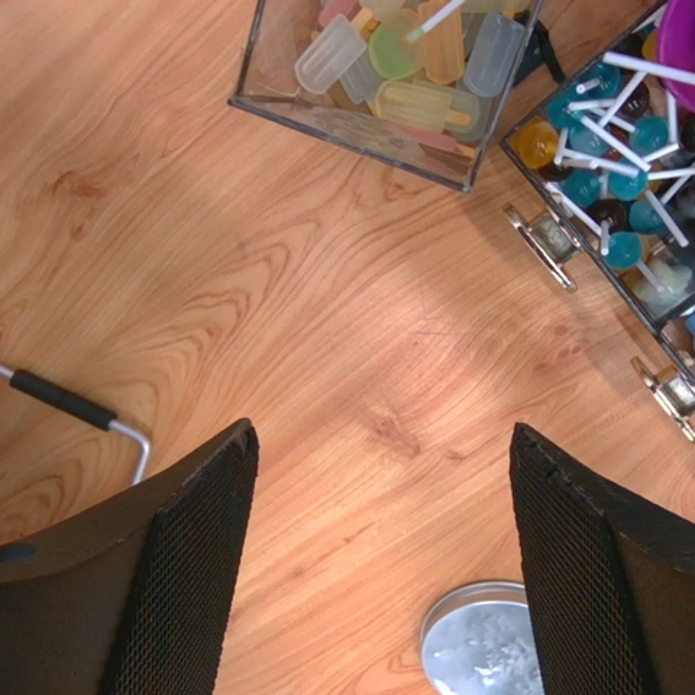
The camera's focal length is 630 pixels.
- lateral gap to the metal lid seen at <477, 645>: Right: 5 centimetres.
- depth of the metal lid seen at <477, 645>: 33 centimetres.
